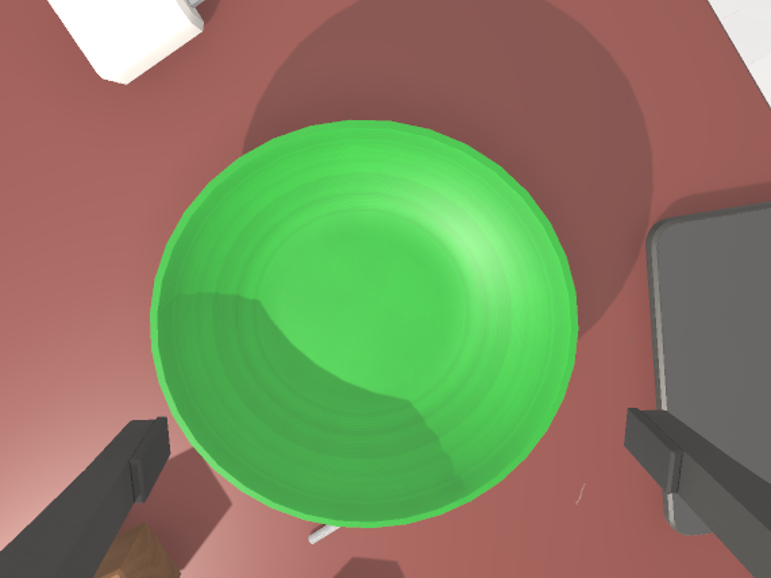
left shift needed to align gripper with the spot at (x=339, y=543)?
yes
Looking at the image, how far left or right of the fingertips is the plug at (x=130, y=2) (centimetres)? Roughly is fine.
9 cm to the left
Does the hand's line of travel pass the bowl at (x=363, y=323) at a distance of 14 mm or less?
no
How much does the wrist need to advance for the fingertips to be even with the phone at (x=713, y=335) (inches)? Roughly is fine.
5 in
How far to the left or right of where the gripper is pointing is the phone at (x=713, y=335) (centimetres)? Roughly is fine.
16 cm to the right
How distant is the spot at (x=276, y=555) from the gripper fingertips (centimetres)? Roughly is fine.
22 cm
